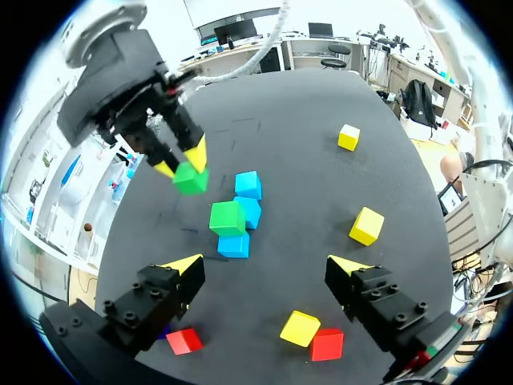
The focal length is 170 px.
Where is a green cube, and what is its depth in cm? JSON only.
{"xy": [227, 214], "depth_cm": 17.0}
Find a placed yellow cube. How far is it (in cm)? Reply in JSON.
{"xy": [349, 134], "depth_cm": 23.7}
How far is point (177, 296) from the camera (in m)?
0.06
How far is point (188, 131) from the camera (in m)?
0.14
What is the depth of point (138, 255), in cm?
22.7
